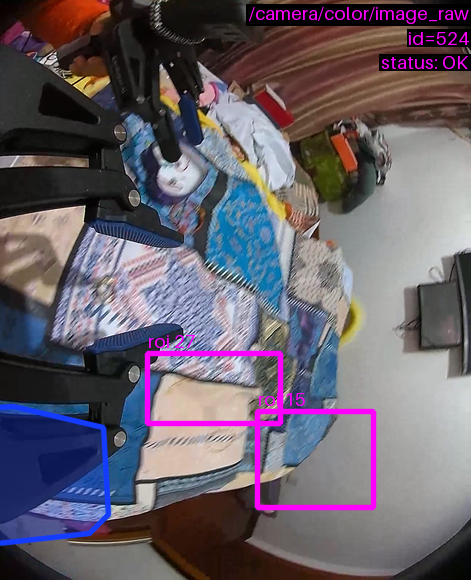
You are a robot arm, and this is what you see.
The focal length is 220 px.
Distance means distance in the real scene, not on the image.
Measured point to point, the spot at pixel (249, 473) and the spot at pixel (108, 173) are 638 millimeters apart.
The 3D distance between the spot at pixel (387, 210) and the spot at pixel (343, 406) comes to 1448 millimeters.
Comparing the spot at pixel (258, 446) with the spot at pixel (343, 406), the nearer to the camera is the spot at pixel (258, 446).
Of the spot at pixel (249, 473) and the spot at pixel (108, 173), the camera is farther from the spot at pixel (249, 473).
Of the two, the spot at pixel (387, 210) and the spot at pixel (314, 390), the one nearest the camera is the spot at pixel (314, 390).
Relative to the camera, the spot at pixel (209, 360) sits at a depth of 283 millimeters.
